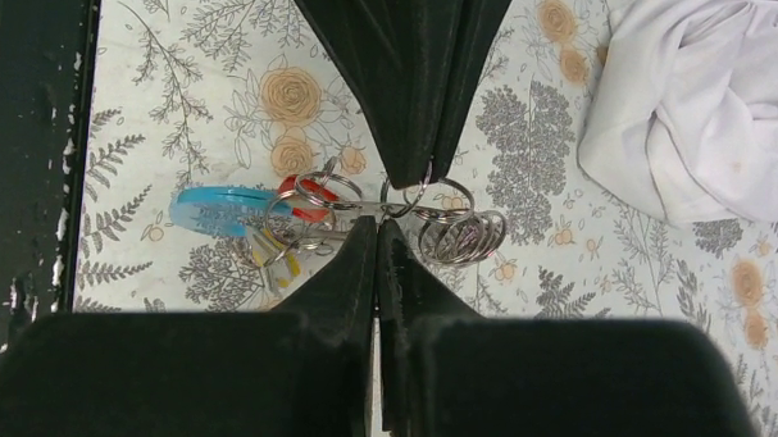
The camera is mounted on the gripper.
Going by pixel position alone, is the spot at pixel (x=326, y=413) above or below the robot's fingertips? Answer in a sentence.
The spot at pixel (x=326, y=413) appears below the robot's fingertips in the image.
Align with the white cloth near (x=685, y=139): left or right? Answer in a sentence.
Relative to the gripper, the white cloth is on the right.
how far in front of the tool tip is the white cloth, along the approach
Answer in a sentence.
Depth-wise, along the approach, the white cloth lies in front of the fingers by 20.5 cm.
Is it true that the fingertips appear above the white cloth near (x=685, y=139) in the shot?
No.
